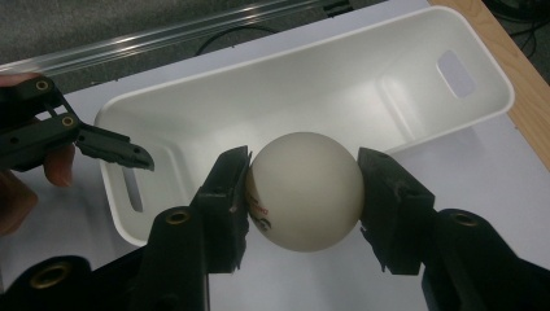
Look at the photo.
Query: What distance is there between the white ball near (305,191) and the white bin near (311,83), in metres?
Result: 0.194 m
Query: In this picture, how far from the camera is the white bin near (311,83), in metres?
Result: 0.259 m
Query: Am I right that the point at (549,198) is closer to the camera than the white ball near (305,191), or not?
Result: Nope
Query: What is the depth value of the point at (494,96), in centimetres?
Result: 21.1 cm
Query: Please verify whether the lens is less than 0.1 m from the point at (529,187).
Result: Nope
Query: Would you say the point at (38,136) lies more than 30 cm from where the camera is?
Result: Nope
